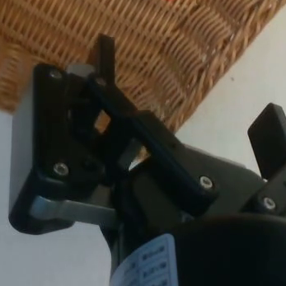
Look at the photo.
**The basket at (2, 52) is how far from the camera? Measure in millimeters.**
Relative to the camera, the basket at (2, 52) sits at a depth of 374 millimetres.

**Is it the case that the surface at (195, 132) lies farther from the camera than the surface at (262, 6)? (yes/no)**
yes

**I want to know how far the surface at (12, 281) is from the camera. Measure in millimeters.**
From where the picture was taken, the surface at (12, 281) is about 557 millimetres away.

